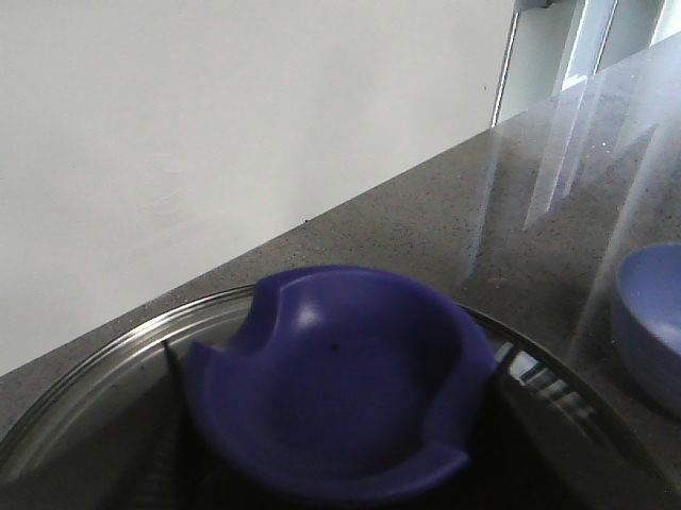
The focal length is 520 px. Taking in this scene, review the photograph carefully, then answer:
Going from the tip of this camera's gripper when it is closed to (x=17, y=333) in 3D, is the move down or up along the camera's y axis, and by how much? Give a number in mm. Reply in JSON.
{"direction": "down", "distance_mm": 32}

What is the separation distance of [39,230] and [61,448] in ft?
0.989

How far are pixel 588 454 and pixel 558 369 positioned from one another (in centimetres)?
10.6

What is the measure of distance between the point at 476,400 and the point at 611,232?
19.15 inches

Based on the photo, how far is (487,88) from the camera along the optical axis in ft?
2.251

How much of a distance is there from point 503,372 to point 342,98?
0.410 metres

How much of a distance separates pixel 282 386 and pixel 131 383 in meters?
0.030

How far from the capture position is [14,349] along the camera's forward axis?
13.69 inches

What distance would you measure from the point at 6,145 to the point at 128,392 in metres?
0.272

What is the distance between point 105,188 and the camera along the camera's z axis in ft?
1.143

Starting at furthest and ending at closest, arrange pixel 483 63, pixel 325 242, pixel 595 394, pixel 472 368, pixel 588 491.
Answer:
pixel 483 63 → pixel 325 242 → pixel 595 394 → pixel 472 368 → pixel 588 491

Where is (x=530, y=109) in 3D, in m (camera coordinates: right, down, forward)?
(0.286, -0.187, 0.796)

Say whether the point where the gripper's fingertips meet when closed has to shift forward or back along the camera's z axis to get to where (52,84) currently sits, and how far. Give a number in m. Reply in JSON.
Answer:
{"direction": "forward", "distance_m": 0.186}

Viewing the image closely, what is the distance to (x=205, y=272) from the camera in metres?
0.442

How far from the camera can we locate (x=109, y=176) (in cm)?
34.7

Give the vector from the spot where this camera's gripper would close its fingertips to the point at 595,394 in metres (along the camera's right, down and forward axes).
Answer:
(0.082, 0.019, 0.054)

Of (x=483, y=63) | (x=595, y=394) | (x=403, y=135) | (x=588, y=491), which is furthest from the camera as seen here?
(x=483, y=63)

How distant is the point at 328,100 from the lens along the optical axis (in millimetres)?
473

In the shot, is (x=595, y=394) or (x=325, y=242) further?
(x=325, y=242)

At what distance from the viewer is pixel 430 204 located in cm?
55.1

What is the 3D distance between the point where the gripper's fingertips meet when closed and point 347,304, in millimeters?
18

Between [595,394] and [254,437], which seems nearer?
[254,437]

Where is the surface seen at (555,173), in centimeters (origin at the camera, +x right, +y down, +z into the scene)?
(25.4, -7.1, 62.3)

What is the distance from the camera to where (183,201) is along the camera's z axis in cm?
39.8

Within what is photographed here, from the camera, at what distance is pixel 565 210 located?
55.2cm

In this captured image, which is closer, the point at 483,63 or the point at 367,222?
the point at 367,222

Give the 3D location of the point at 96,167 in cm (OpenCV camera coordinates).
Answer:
(-15.7, -4.3, 33.9)
